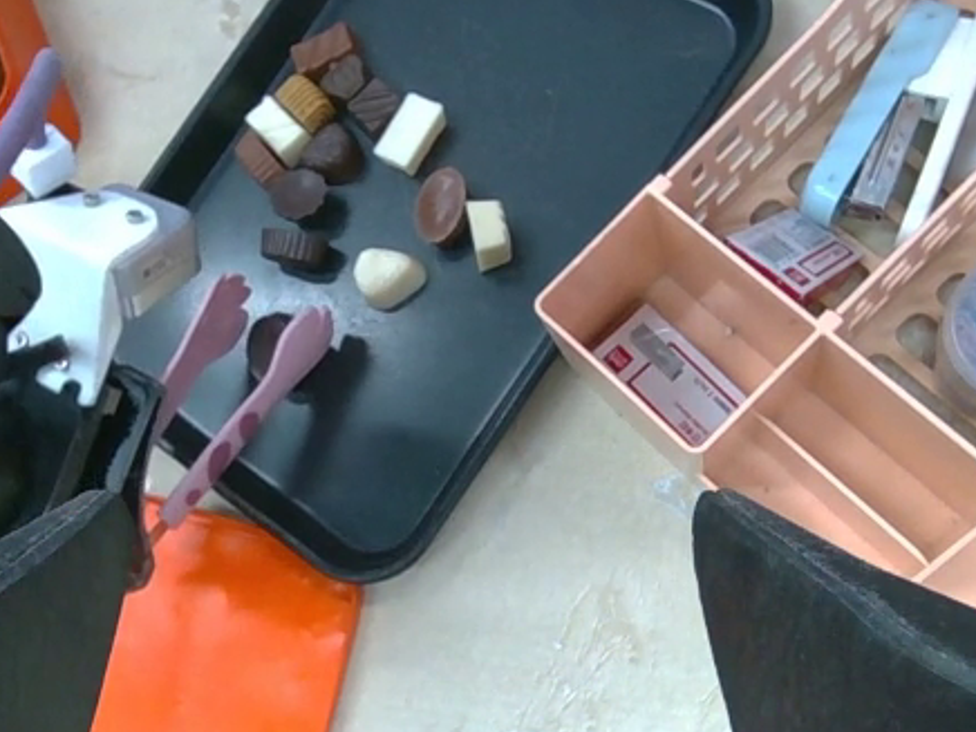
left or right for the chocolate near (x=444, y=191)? Going by the photo, right.
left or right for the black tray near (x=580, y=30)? Going by the photo, right.
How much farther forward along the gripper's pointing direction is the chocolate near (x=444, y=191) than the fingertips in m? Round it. Around 0.29 m to go.
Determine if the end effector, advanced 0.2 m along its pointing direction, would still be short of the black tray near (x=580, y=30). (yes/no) yes
